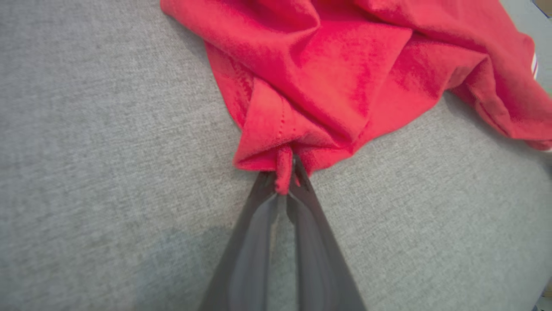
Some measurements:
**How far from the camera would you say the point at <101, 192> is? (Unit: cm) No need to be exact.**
Maybe 8cm.

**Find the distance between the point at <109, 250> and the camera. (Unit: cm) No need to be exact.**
Estimated at 7cm.

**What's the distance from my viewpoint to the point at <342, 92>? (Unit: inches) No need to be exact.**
Looks like 4in.

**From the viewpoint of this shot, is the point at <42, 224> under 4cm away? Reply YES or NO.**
NO.

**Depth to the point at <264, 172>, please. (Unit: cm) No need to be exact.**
It's about 9cm away.

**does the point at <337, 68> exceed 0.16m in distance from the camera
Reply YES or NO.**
NO.

